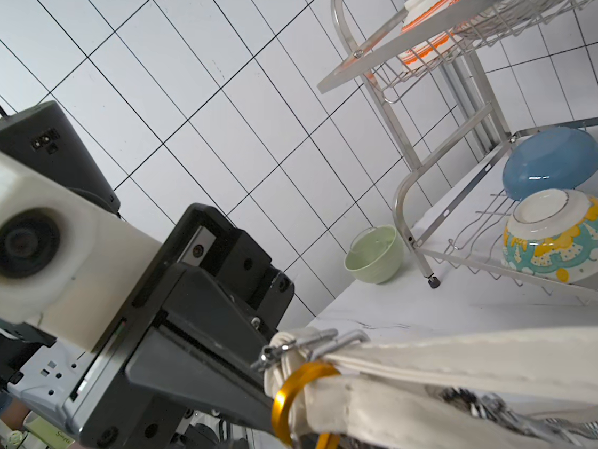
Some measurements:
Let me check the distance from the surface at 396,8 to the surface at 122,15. 50.2 cm
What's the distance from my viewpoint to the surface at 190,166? 68.2 cm
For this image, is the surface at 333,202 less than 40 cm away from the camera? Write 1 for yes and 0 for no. 0
